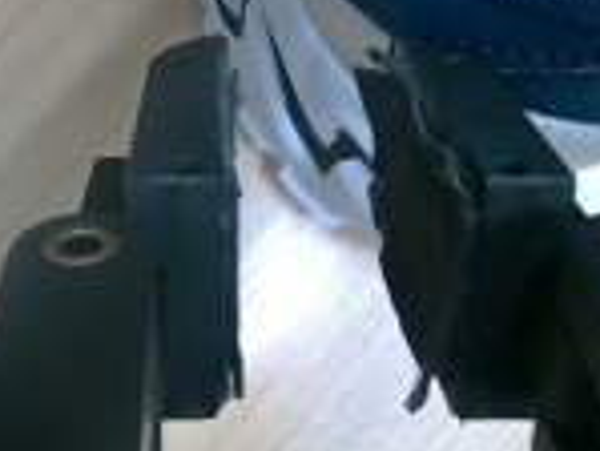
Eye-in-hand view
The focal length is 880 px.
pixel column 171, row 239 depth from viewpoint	3.3 in
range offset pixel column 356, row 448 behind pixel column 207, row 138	3.7 in
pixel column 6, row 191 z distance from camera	6.2 in
